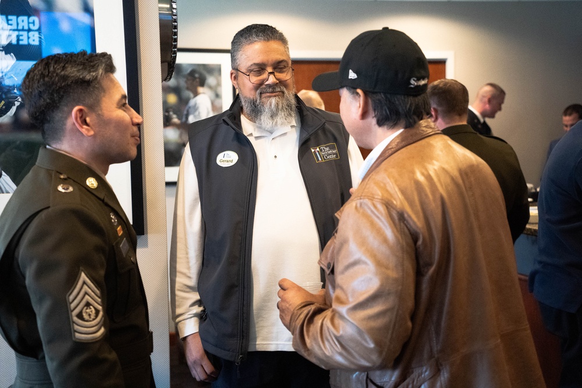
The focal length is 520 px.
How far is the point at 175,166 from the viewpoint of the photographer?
15.7 feet

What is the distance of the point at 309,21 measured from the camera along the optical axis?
5.22 meters

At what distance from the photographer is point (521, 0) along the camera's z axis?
5.66m

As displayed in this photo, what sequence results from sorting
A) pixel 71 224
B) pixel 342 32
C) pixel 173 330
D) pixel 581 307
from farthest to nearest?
pixel 342 32, pixel 173 330, pixel 581 307, pixel 71 224

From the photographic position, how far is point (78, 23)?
170cm

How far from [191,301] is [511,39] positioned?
527 centimetres

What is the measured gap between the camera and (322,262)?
122 centimetres

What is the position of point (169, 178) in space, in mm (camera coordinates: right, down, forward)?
(-1128, -145, 4781)

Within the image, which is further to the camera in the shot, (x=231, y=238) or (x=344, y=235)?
(x=231, y=238)

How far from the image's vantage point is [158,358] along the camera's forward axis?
1.89 meters

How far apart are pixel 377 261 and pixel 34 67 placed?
91 cm

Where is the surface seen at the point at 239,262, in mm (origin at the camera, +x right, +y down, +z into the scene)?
(-161, 213, 1620)

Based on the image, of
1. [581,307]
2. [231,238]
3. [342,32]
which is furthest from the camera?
[342,32]

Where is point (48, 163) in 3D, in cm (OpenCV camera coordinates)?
(-57, -7, 121)

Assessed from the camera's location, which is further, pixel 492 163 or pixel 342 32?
pixel 342 32

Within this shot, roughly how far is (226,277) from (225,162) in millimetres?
376

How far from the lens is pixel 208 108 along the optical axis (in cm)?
485

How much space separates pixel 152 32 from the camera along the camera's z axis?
5.89ft

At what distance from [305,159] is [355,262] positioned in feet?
2.29

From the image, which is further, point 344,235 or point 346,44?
point 346,44

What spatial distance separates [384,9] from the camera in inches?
212

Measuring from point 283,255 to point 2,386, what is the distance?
1.07 meters

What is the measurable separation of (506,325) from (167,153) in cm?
399
